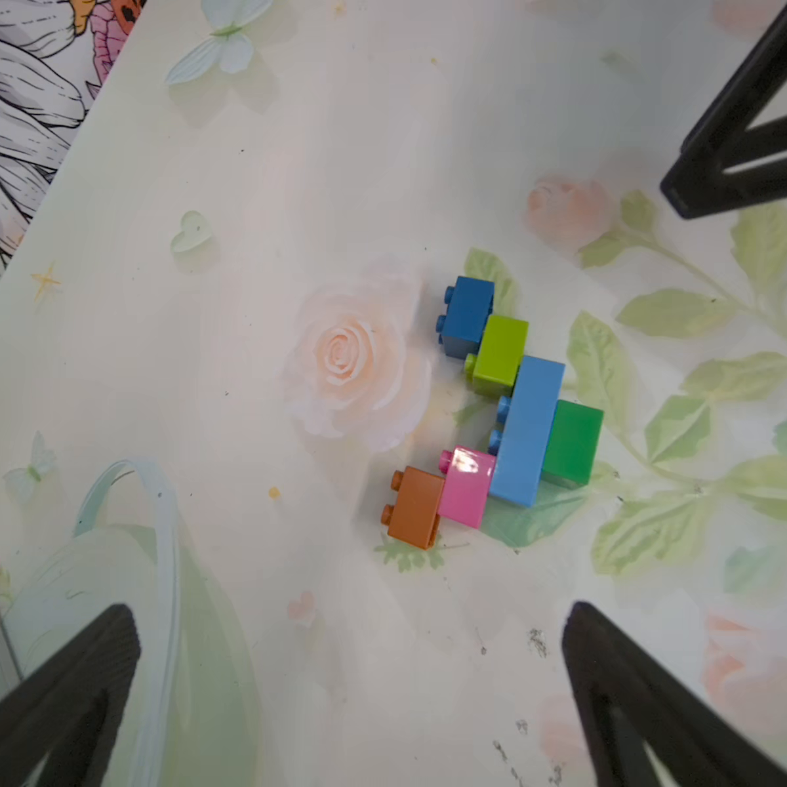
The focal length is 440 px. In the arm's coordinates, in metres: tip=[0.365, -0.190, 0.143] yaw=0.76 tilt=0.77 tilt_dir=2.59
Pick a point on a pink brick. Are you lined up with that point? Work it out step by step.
Pink brick: at (466, 465)
Going straight down, the gripper lands at: (422, 561)
Offset right in the picture: about 0.025 m
Offset up in the picture: about 0.042 m
Picture right, in the arm's axes = (cos(yaw), sin(yaw)) = (cos(0.76), sin(0.76)) = (0.725, 0.689)
Picture up, in the arm's axes = (-sin(yaw), cos(yaw)) = (-0.689, 0.725)
Move = offset right * picture right + offset up * picture up = 0.025 * (0.725, 0.689) + 0.042 * (-0.689, 0.725) = (-0.011, 0.048) m
New position = tip + move = (0.365, -0.190) + (-0.011, 0.048) = (0.354, -0.142) m
Length of the move = sqrt((-0.011)^2 + 0.048^2) = 0.049 m
Lined up (within 0.02 m)? 0.049 >= 0.02, so no
